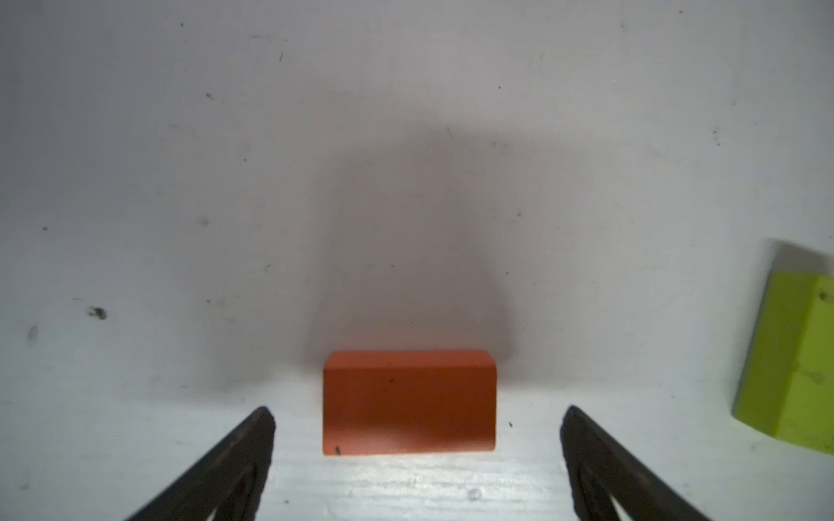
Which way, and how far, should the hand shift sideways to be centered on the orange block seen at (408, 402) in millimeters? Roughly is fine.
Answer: left by 2 millimetres
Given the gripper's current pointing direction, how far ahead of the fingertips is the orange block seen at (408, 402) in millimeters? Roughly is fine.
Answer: approx. 6 millimetres
